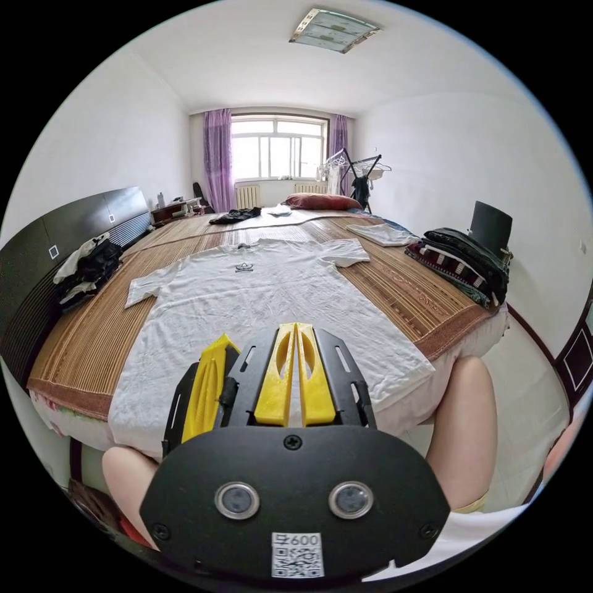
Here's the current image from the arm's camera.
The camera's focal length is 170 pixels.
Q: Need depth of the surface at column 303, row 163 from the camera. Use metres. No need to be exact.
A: 4.1 m
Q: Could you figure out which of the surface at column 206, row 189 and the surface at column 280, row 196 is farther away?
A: the surface at column 280, row 196
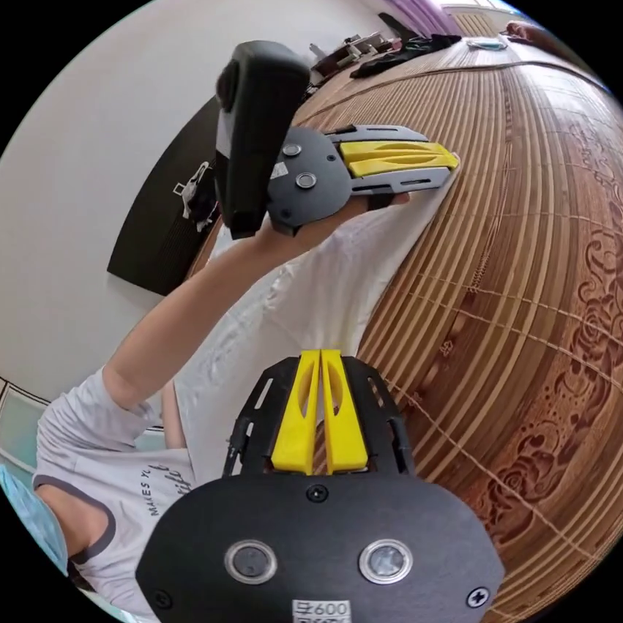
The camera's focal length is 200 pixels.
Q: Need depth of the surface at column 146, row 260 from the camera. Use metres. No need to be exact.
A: 1.4 m
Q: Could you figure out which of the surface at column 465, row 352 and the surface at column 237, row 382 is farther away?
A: the surface at column 237, row 382
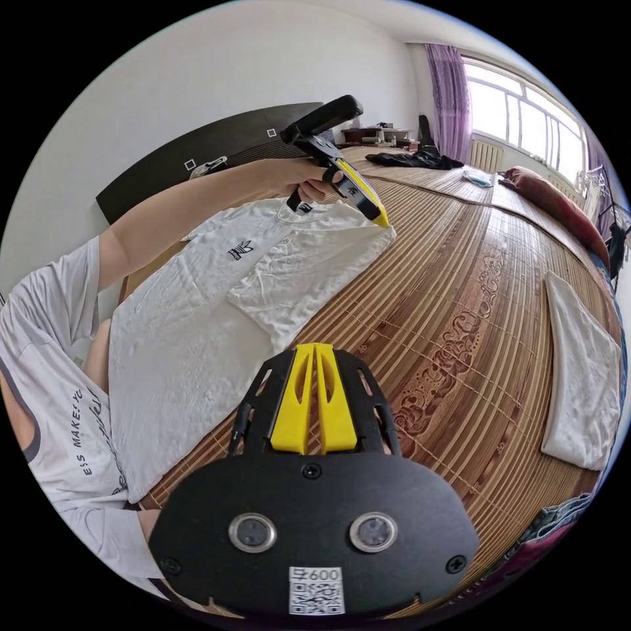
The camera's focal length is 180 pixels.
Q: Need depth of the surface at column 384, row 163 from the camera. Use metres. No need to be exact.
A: 0.8 m
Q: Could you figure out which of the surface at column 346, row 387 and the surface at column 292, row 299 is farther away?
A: the surface at column 292, row 299
